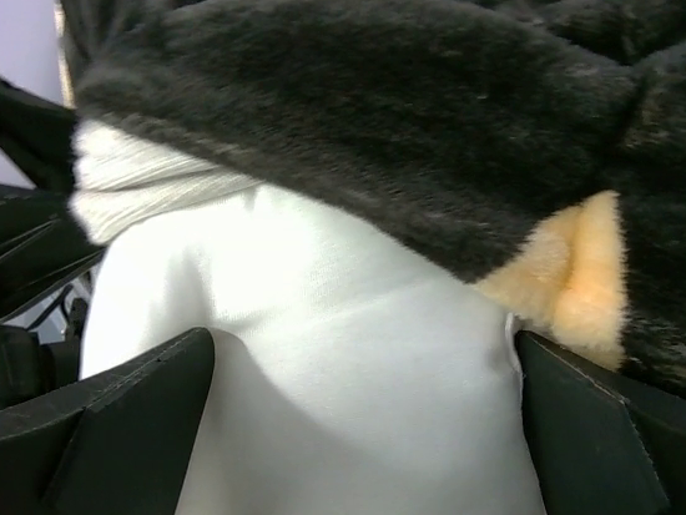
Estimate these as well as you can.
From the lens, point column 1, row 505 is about 2.5 inches away.
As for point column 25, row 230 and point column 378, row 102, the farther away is point column 25, row 230.
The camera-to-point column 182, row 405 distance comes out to 4.9 inches.
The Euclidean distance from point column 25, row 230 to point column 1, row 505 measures 6.9 inches.
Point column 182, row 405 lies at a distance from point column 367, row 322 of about 2.1 inches.
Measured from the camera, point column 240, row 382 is 5.7 inches away.
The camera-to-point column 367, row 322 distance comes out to 5.4 inches.
